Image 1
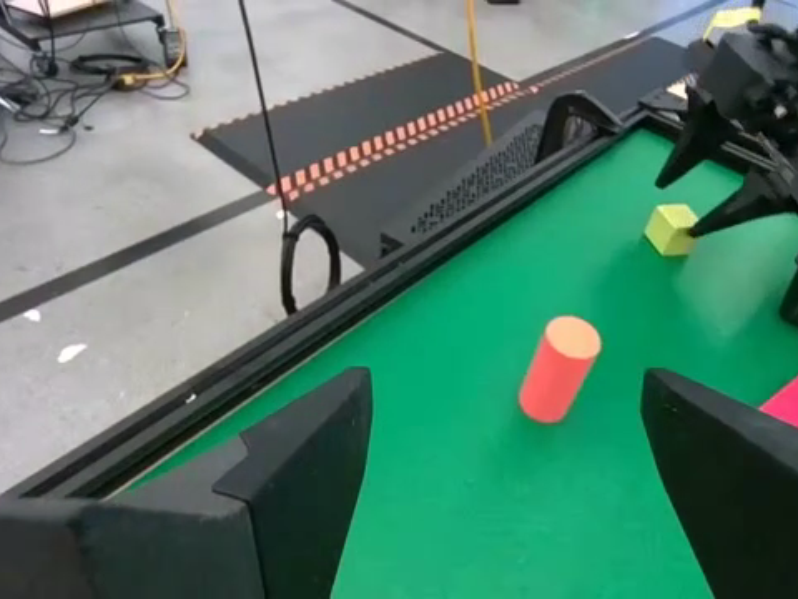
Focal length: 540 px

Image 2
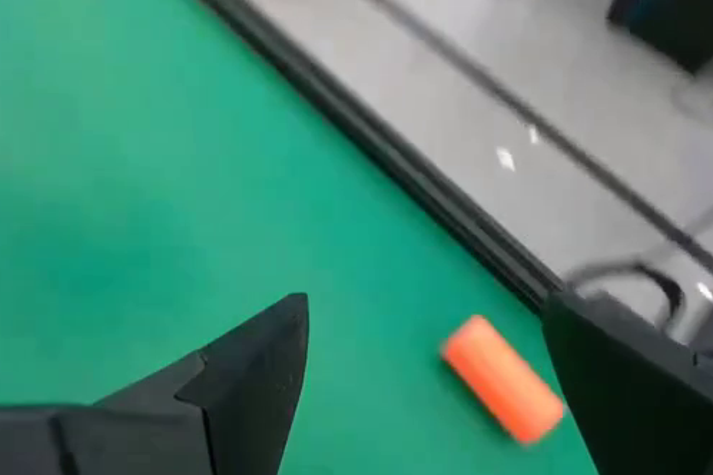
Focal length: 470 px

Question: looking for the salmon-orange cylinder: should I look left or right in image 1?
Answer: right

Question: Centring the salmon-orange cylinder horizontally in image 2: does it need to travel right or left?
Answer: left

